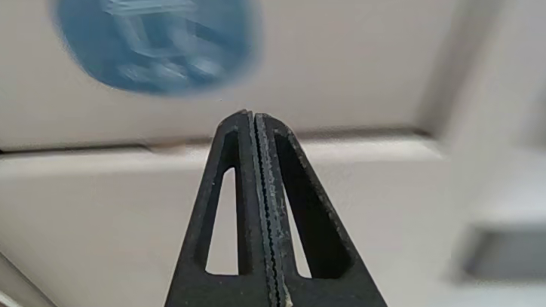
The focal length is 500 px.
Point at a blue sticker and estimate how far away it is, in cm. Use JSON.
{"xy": [157, 22], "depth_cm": 25.0}
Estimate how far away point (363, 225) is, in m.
0.397
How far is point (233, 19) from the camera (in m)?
0.248
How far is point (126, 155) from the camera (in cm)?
34.2
